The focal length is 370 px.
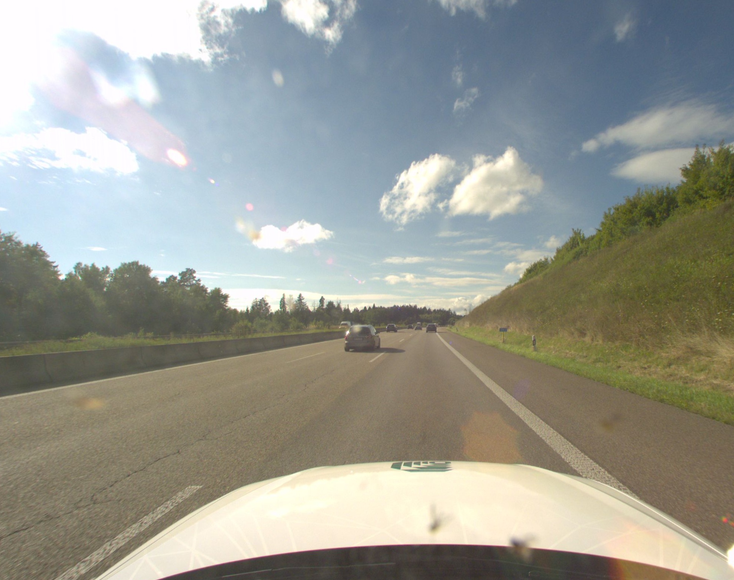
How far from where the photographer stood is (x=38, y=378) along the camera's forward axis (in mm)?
11255

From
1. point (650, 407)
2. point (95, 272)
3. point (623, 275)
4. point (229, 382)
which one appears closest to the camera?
point (650, 407)

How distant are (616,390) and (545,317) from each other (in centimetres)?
2229

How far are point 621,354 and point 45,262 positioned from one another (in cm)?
8274

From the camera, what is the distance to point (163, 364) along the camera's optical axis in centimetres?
1586

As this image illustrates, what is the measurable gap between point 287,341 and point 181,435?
79.0 feet

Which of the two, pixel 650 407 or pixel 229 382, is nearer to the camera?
pixel 650 407

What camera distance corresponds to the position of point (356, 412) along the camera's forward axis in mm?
6250

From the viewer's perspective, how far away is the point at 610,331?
49.8 feet

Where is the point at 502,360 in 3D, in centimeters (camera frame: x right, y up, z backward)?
(546, -280, -1388)

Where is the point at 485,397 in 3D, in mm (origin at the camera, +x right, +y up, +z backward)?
(2424, -2146, -7020)

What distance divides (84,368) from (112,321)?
67522 mm

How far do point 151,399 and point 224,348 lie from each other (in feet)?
41.9

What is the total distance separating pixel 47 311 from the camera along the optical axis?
2439 inches

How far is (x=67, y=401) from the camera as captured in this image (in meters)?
8.56

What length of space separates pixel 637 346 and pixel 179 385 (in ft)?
51.4

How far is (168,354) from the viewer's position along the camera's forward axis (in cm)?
1654

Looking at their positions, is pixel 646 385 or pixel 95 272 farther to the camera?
pixel 95 272

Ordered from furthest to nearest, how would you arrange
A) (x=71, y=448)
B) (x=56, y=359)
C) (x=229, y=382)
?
(x=56, y=359) → (x=229, y=382) → (x=71, y=448)

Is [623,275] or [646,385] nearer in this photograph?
[646,385]

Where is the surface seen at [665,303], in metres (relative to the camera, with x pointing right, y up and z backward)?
(11.71, -0.48, -12.88)

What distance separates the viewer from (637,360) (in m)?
11.8

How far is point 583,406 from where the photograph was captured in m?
5.96
